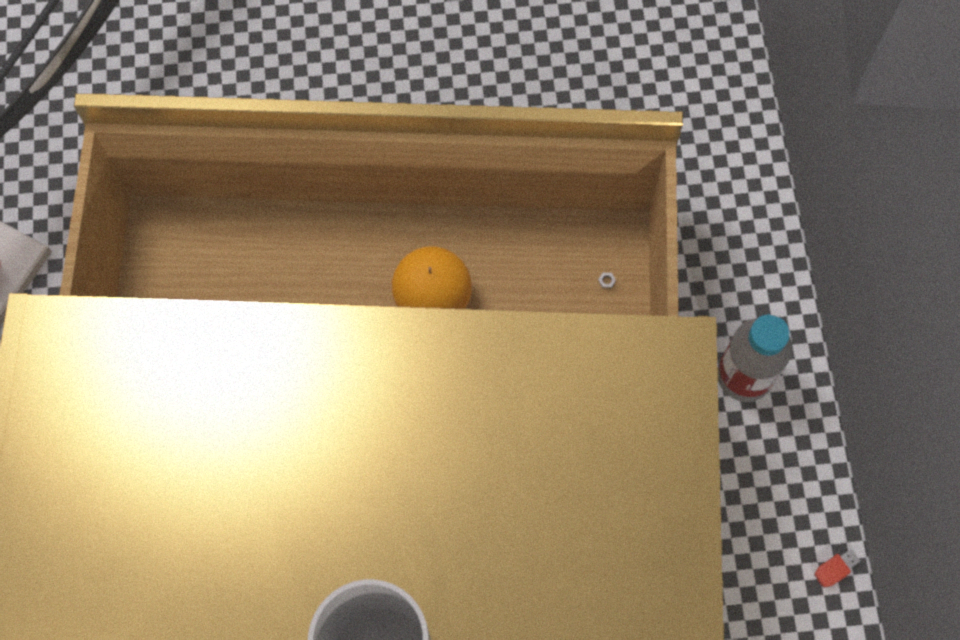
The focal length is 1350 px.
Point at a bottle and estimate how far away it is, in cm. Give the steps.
Position in the image: (755, 358)
Opposite edges: (729, 343), (781, 371)
Size in the image = √((781 − 729)² + (371 − 343)²) = 59 px
Real size ≈ 4.7 cm
Distance = focal length × real size ÷ size in the image = 1350 × 4.7 ÷ 59 = 107.5 cm
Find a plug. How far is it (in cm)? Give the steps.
Position in the image: (836, 568)
Opposite edges: (819, 580), (855, 554)
Size in the image = √((855 − 819)² + (580 − 554)²) = 44 px
Real size ≈ 3.8 cm
Distance = focal length × real size ÷ size in the image = 1350 × 3.8 ÷ 44 = 116.6 cm
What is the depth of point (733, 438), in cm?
114.7
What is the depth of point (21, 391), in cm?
97.7
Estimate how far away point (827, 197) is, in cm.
209.1
